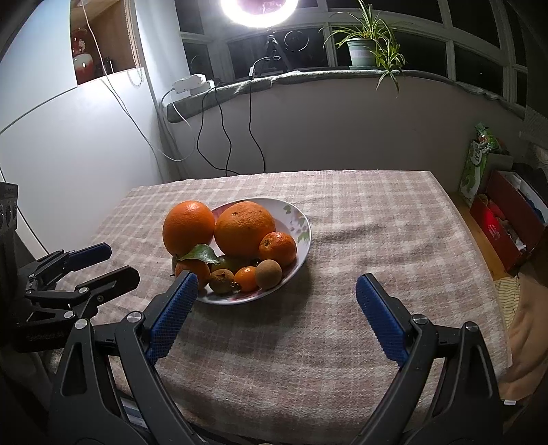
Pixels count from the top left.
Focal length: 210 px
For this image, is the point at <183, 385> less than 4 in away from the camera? no
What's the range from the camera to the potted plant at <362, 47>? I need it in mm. Depth: 459 mm.
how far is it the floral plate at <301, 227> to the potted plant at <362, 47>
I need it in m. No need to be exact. Straight line: 0.62 m.
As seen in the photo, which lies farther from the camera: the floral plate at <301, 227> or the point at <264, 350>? My answer is the floral plate at <301, 227>.
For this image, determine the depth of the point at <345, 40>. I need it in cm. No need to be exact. Around 47 cm.
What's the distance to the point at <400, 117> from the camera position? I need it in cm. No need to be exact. The camera is 53 cm from the point at <400, 117>.
